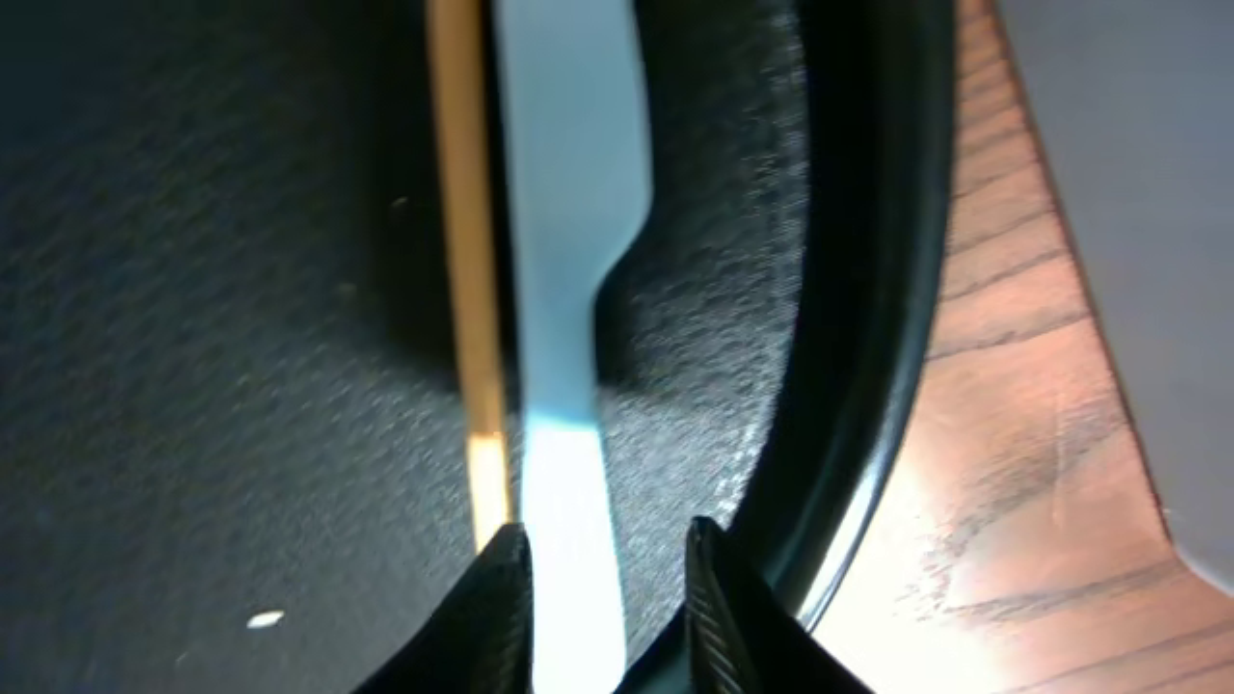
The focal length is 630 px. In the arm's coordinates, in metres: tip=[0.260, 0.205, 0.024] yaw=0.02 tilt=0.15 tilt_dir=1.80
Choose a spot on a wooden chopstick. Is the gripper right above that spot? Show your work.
Wooden chopstick: at (459, 251)
Spot straight below the gripper: (616, 476)
Offset right in the image ~ -0.027 m
Offset up in the image ~ 0.045 m
Image right, in the arm's axes = (cos(yaw), sin(yaw)) = (cos(0.02), sin(0.02)) = (1.000, 0.020)
Image up, in the arm's axes = (-sin(yaw), cos(yaw)) = (-0.020, 1.000)
Move = offset right * image right + offset up * image up = -0.027 * (1.000, 0.020) + 0.045 * (-0.020, 1.000) = (-0.028, 0.044) m
Goal = tip + move = (0.260, 0.205) + (-0.028, 0.044) = (0.232, 0.249) m
Length of the move = sqrt((-0.028)**2 + 0.044**2) = 0.052 m
Lined up (within 0.02 m)? 0.052 >= 0.02, so no
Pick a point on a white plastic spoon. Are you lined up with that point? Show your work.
White plastic spoon: at (560, 290)
Spot straight below the gripper: (616, 476)
Offset right in the image ~ -0.010 m
Offset up in the image ~ 0.038 m
Image right, in the arm's axes = (cos(yaw), sin(yaw)) = (cos(0.02), sin(0.02)) = (1.000, 0.020)
Image up, in the arm's axes = (-sin(yaw), cos(yaw)) = (-0.020, 1.000)
Move = offset right * image right + offset up * image up = -0.010 * (1.000, 0.020) + 0.038 * (-0.020, 1.000) = (-0.011, 0.038) m
Goal = tip + move = (0.260, 0.205) + (-0.011, 0.038) = (0.249, 0.243) m
Length of the move = sqrt((-0.011)**2 + 0.038**2) = 0.040 m
Lined up (within 0.02 m)? 0.040 >= 0.02, so no
